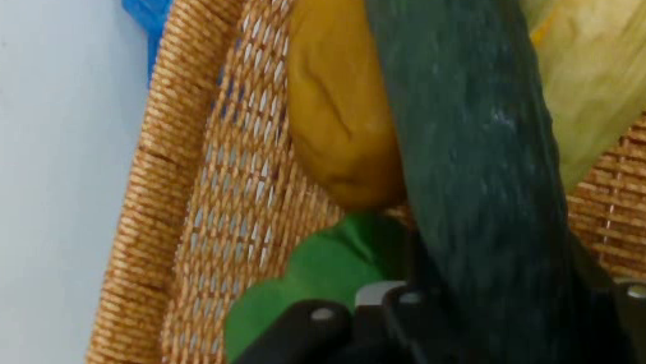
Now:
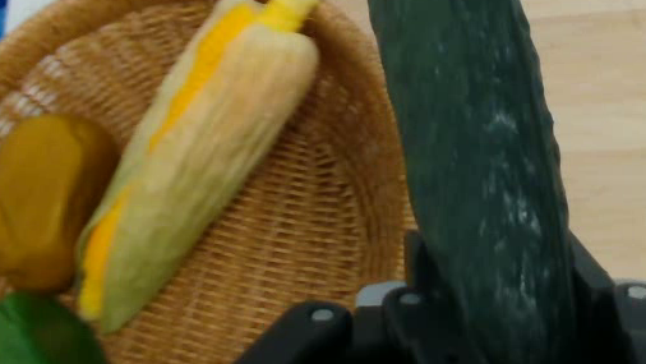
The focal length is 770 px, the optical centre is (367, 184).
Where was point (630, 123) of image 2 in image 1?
out of view
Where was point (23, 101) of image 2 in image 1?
out of view
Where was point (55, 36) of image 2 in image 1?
out of view
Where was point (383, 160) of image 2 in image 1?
out of view
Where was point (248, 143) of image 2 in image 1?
out of view
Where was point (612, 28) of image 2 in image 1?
out of view
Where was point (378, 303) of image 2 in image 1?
on the gripper
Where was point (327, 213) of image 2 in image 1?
out of view
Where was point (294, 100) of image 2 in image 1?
out of view
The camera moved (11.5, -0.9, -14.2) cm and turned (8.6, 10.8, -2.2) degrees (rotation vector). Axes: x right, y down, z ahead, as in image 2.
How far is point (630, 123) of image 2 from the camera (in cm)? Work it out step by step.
In image 1: out of view, so can't triangulate
Estimated depth: about 35.9 cm
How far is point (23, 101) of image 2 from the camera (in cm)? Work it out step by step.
In image 1: out of view, so can't triangulate
Estimated depth: about 40.7 cm
